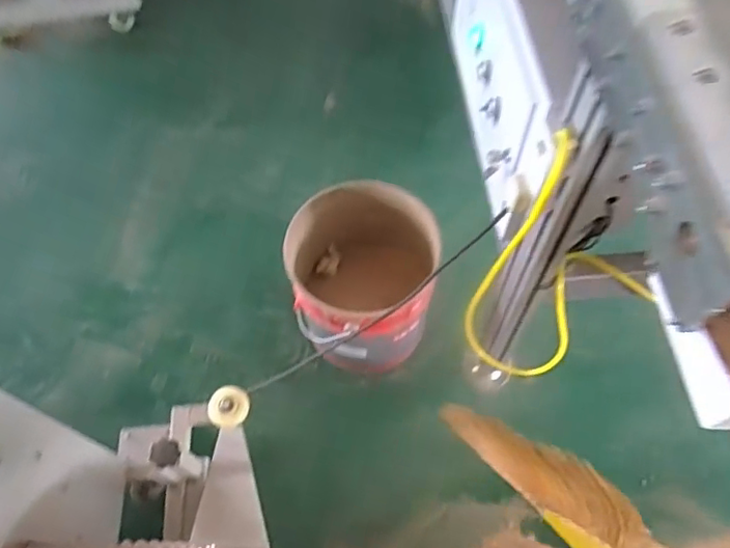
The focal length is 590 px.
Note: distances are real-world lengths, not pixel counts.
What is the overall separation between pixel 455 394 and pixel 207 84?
119.3 centimetres

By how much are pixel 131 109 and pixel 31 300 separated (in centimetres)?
65.1

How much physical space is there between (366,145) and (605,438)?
94.1 centimetres

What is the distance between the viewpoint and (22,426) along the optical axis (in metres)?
0.741

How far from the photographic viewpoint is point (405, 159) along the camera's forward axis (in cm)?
163.3

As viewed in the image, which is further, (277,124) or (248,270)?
(277,124)

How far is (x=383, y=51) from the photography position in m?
1.798

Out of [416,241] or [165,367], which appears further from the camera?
[165,367]

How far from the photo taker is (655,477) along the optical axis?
3.984ft

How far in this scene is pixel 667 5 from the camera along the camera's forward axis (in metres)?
0.503

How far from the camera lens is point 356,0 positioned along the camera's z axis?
88.17 inches

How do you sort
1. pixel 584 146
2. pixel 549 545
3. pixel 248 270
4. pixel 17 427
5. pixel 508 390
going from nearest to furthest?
pixel 584 146, pixel 17 427, pixel 549 545, pixel 508 390, pixel 248 270

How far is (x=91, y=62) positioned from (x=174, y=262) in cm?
83.7

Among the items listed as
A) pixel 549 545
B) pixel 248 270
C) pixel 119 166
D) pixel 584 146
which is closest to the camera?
pixel 584 146

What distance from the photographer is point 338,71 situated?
1957mm

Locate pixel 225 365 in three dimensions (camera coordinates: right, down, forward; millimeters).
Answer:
(-327, 215, 1393)

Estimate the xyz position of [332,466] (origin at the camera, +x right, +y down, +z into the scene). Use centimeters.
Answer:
(-6.8, 40.3, 124.3)

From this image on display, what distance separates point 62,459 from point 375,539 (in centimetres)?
64.6

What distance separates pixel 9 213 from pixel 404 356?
1.069 m

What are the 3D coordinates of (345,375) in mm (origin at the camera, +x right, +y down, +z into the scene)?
(-42, 223, 1309)

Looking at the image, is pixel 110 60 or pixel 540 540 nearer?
pixel 540 540

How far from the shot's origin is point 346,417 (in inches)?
50.32

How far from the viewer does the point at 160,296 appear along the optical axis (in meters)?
1.397
